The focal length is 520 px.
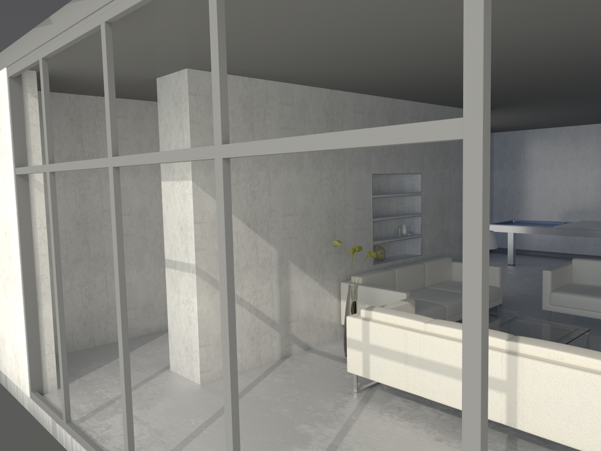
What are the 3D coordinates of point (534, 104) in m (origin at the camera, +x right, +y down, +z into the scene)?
(2.96, -1.52, 6.56)

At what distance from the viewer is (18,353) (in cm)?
416

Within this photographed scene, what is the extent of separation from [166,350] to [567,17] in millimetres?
4262

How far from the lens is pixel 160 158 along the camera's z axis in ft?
7.41

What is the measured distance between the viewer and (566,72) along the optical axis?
14.8 feet

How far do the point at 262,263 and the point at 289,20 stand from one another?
229 cm

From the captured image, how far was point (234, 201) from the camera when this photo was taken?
435cm

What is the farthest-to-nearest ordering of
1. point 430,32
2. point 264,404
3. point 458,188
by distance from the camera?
point 458,188, point 264,404, point 430,32

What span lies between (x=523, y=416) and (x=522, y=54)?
249 centimetres

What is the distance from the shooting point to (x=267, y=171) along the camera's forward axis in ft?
15.0

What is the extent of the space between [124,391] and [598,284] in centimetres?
521

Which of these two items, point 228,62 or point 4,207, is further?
point 4,207

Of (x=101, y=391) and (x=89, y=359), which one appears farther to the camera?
(x=89, y=359)

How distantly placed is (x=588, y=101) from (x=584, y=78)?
6.00 ft

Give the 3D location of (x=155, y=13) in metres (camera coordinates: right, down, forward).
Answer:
(-0.75, -1.09, 2.68)

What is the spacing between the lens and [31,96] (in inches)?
155

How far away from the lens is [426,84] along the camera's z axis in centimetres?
491

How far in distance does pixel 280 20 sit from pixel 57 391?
3.30 m

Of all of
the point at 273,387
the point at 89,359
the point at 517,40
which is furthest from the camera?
the point at 89,359

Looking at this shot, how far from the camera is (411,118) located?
601 centimetres

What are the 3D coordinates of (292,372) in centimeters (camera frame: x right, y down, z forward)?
(-7, 125, 444)

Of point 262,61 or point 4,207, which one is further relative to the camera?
point 4,207

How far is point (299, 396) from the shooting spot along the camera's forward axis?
3.93 metres
